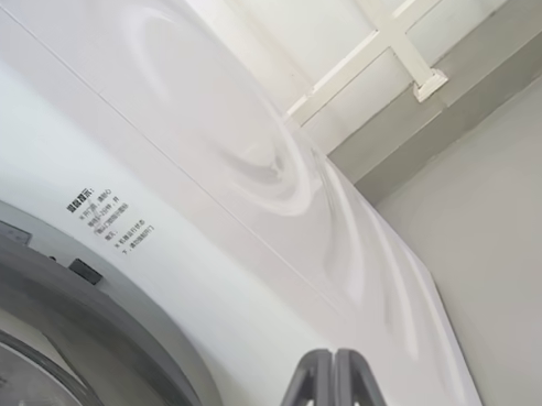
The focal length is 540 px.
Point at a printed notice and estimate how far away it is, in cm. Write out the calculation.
Pixel: (96, 205)
Opposite edges: (81, 192), (140, 243)
Apparent size = sqrt((140 - 81)**2 + (243 - 192)**2) = 78 px
True size ~ 4.5 cm
Depth = focal length * true size / apparent size = 540 * 4.5 / 78 = 31.2 cm
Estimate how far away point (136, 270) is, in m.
0.343
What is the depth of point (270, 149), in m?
0.532
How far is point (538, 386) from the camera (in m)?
0.597
